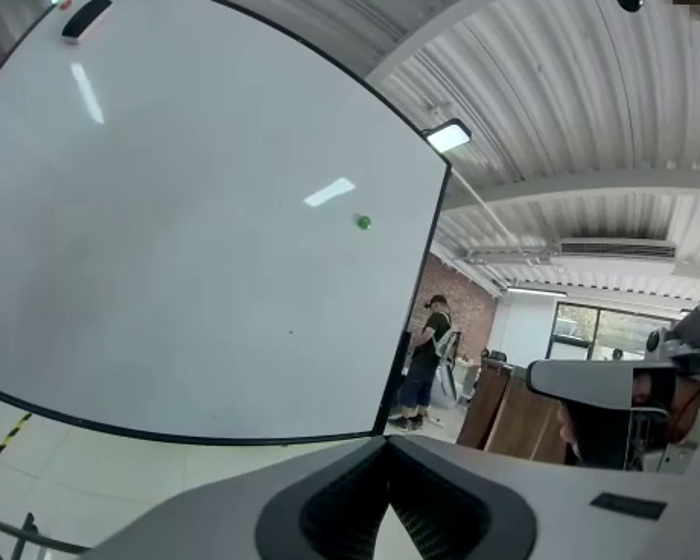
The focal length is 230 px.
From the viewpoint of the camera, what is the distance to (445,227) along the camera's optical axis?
11.764 feet

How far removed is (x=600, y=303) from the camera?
2.97 meters

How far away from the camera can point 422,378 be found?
216.0 cm

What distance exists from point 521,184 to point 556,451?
96.82 inches

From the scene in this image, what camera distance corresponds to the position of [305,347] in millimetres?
481

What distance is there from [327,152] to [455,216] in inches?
125.00

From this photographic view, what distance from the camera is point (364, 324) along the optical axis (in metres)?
0.56

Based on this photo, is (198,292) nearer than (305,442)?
Yes

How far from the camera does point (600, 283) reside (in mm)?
2872

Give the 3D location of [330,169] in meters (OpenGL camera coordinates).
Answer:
(-0.045, 0.239, -0.493)

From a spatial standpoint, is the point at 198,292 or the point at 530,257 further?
the point at 530,257

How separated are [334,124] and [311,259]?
309 millimetres

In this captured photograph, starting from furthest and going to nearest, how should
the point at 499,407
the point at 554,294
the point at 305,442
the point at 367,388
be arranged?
the point at 554,294 > the point at 499,407 > the point at 367,388 > the point at 305,442

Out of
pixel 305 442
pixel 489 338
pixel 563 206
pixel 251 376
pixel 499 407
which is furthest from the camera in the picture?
pixel 489 338

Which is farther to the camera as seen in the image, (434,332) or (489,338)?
(489,338)

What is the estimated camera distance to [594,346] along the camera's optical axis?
290.2 centimetres

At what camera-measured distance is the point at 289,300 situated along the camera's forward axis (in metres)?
0.46

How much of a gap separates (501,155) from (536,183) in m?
0.48

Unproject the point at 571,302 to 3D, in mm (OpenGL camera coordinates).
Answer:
(4591, -287, -3466)

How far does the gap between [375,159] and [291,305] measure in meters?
0.40

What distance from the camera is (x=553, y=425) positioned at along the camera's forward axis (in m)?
0.96

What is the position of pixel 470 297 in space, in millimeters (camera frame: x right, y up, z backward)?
(2482, -310, -4311)

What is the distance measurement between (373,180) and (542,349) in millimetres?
5106
